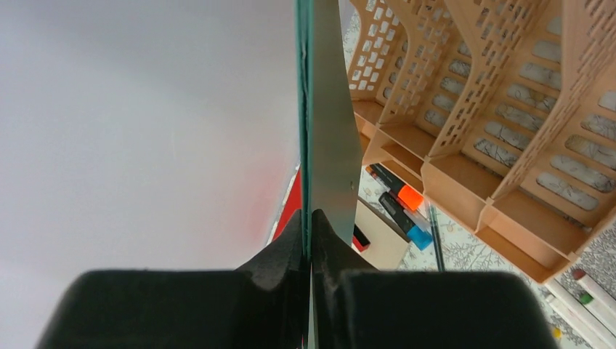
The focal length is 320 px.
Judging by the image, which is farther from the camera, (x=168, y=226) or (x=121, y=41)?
(x=168, y=226)

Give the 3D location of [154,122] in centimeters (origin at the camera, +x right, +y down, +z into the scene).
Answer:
(-22.4, -7.9, 44.6)

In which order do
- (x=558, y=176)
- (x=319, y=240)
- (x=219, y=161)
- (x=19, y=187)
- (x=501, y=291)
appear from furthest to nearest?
(x=219, y=161)
(x=19, y=187)
(x=558, y=176)
(x=319, y=240)
(x=501, y=291)

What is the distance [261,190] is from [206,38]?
34.8 cm

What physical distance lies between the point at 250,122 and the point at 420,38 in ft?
1.011

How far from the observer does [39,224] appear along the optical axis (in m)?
0.434

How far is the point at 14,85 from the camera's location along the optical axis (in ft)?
1.087

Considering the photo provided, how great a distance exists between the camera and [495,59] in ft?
1.070

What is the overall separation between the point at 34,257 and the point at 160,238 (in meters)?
0.180

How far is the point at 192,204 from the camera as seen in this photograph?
587 millimetres

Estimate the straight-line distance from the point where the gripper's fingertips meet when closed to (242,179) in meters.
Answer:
0.497

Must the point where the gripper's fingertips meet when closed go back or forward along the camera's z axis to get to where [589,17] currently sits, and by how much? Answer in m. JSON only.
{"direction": "forward", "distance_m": 0.041}

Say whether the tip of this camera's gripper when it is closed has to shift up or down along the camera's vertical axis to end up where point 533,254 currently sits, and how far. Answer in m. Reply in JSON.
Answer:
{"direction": "down", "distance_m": 0.072}

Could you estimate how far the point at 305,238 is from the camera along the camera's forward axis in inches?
4.38

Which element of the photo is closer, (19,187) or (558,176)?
(558,176)

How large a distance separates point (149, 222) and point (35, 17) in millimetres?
337

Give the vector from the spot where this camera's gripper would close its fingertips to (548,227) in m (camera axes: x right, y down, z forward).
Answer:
(0.239, 0.031, 0.162)

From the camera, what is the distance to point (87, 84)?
1.209 ft

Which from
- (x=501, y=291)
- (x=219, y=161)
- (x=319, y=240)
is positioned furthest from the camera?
(x=219, y=161)

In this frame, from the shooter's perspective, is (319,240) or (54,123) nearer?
(319,240)

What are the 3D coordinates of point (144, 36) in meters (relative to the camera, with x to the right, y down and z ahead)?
(-0.199, -0.170, 0.374)

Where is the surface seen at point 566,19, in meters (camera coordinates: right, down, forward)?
(0.144, -0.089, 0.175)

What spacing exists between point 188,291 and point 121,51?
429mm

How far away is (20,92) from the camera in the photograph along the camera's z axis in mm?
338

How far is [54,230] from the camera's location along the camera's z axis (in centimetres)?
45.2

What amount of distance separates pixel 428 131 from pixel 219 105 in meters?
0.317

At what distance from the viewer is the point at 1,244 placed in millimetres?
420
